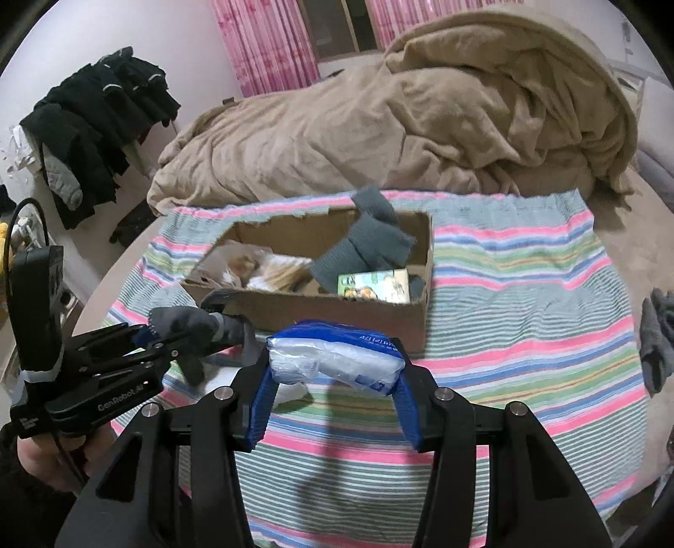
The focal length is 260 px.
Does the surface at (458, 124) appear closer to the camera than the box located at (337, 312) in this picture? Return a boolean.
False
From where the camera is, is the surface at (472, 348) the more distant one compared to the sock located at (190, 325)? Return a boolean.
True
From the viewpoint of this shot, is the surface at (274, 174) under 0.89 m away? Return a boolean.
True
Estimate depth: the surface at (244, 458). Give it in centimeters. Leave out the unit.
17.6
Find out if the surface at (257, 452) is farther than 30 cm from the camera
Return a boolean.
False
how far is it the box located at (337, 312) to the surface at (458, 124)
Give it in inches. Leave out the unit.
13.2
